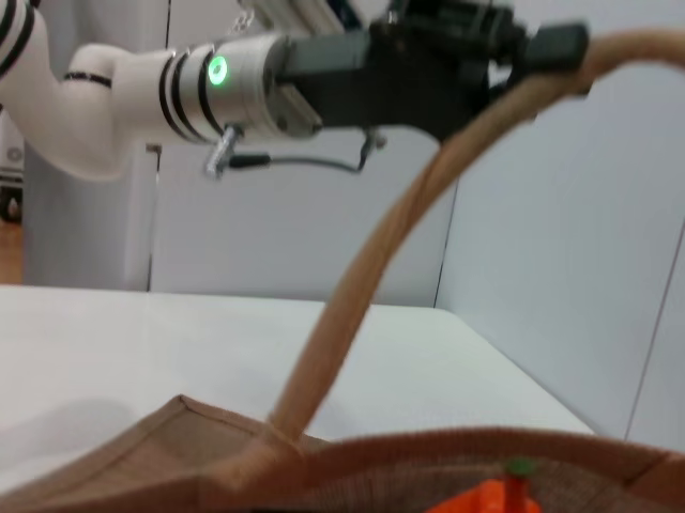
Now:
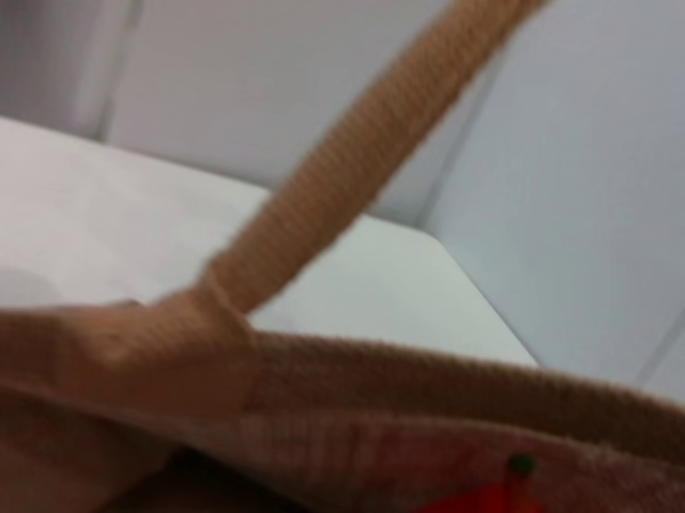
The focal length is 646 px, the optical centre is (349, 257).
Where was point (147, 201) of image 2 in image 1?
[195, 330]
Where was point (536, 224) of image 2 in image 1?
[525, 280]
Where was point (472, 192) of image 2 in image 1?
[469, 265]
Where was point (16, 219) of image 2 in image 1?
[98, 364]
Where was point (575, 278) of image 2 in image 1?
[564, 317]
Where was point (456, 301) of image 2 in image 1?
[471, 360]
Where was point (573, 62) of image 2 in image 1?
[520, 141]
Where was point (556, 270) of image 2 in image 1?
[548, 315]
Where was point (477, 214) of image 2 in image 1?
[477, 282]
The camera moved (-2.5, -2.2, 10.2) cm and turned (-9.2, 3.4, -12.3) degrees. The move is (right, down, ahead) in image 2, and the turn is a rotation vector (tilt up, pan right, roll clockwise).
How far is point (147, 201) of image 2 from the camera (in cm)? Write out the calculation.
Match in image 1: (195, 330)
Lens distortion: small
With the camera's turn undone = (195, 330) rotated by (9.2, -3.4, 12.3) degrees = (153, 188)
Disparity in y = 188 − 201 = -13 px
Pixels from centre = 188 − 257 = -69 px
Depth = (focal length × move down − pixels from centre × move ahead) / disparity = (646 × (-2.2) − (-69) × 10.2) / (-13) = (-1421.2 − (-703.8)) / (-13) = -717.4 / (-13) = 55.2 cm
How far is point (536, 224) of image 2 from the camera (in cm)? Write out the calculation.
Match in image 1: (525, 280)
Lens distortion: small
With the camera's turn undone = (525, 280) rotated by (9.2, -3.4, 12.3) degrees = (487, 210)
Disparity in x = 487 − 536 = -49 px
Pixels from centre = 487 − 349 = 138 px
Depth = (focal length × move right − pixels from centre × move ahead) / disparity = (646 × (-2.5) − 138 × 10.2) / (-49) = (-1615 − 1407.6) / (-49) = -3022.6 / (-49) = 61.7 cm
